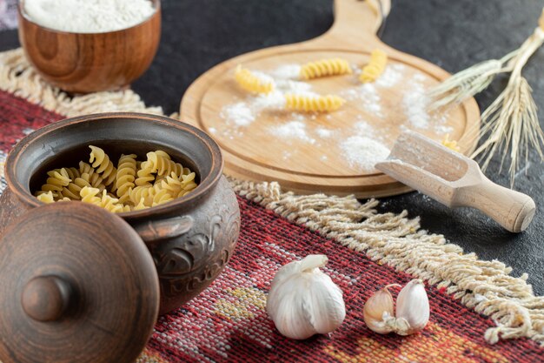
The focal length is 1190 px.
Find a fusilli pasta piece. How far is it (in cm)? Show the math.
Location: (313, 103)
Endpoints: (285, 102), (343, 104)
Size in pixels = √((343 - 285)² + (104 - 102)²) = 58 px
Real size ≈ 4.8 cm
Depth = focal length × real size / size in pixels = 1190 × 4.8 / 58 = 98.5 cm
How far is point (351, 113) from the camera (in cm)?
100.3
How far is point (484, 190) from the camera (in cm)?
85.6
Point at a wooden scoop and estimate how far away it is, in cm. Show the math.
Location: (455, 180)
Endpoints: (391, 151), (532, 218)
Size in pixels = √((532 - 391)² + (218 - 151)²) = 156 px
Real size ≈ 11.4 cm
Depth = focal length × real size / size in pixels = 1190 × 11.4 / 156 = 87.0 cm
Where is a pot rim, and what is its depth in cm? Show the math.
Location: (139, 116)
Endpoints: (7, 157), (222, 163)
Size in pixels = √((222 - 7)² + (163 - 157)²) = 215 px
Real size ≈ 13.4 cm
Depth = focal length × real size / size in pixels = 1190 × 13.4 / 215 = 74.2 cm
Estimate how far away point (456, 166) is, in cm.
88.3
